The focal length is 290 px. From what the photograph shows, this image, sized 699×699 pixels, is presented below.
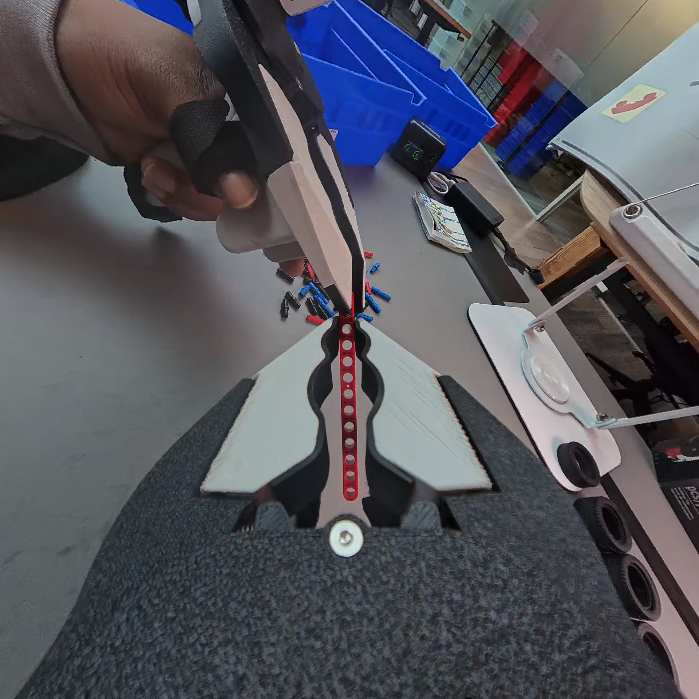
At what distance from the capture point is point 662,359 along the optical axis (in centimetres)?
138.8

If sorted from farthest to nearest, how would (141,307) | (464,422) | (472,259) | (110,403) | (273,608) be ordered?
(472,259) > (141,307) > (110,403) > (464,422) > (273,608)

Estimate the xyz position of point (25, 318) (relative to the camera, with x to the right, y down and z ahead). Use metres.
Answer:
(-0.170, -0.016, 0.154)

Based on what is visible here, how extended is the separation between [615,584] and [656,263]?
26.0cm

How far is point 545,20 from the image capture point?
132.48 inches

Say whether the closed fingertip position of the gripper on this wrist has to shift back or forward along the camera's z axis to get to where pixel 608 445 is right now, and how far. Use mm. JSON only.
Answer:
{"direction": "forward", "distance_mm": 206}

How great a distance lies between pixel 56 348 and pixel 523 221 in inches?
156.78

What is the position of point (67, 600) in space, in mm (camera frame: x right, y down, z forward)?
(-111, 99, 116)

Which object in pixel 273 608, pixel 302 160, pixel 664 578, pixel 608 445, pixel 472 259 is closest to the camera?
pixel 273 608

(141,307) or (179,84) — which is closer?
(179,84)

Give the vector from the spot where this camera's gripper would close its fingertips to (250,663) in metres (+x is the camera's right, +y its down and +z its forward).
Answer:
(-0.013, 0.056, -0.114)

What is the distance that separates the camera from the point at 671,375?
59.19 inches

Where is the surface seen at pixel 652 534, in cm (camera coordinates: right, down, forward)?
(32.7, 19.9, 31.6)

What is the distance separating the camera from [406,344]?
28.4cm

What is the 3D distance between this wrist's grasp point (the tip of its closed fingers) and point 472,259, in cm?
37.4

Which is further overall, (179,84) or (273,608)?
(179,84)

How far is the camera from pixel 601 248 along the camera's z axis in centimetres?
199.7

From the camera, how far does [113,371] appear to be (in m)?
0.161

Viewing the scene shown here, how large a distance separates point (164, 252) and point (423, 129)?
0.447 metres

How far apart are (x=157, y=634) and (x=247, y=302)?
0.667ft

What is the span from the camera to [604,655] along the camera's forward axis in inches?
1.57

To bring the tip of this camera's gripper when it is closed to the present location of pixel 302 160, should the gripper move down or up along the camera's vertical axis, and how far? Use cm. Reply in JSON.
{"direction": "up", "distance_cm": 6.4}

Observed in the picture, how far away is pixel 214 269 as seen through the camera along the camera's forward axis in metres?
0.224

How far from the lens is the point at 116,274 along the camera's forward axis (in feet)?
0.615

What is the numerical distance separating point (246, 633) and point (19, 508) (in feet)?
0.486

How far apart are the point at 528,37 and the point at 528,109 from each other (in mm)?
714

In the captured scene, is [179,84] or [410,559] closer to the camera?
[410,559]
